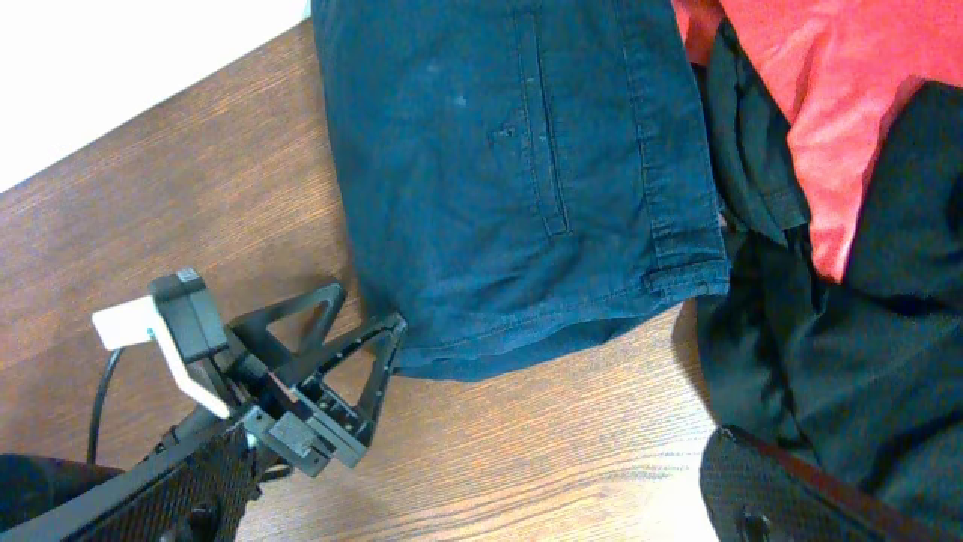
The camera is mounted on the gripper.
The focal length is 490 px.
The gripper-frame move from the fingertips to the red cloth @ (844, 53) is 211 mm to the right, 69 mm up and 236 mm forward.
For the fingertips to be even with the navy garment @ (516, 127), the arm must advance 246 mm.
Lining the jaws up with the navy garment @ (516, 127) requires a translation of 23 mm to the right and 25 mm up.
